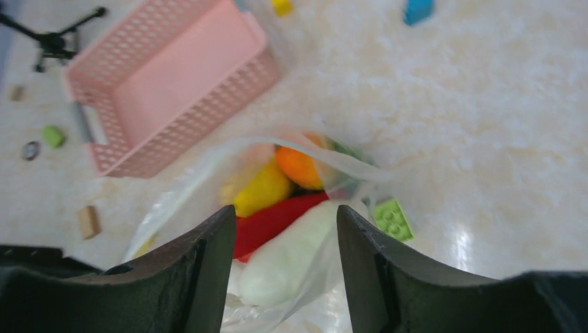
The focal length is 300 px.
Query: Report the point-to-point distance between the red chili located at (277,218) and the spot at pixel (514,35).
a: 0.595 metres b: 0.354 metres
Result: b
Query: I'd like the distance from the camera to the spot at pixel (326,302).
a: 0.502 metres b: 0.358 metres c: 0.255 metres
Result: b
Query: Tell me if the spot at pixel (250,46) is nearer to the camera than 0.3 metres.
a: No b: Yes
Result: a
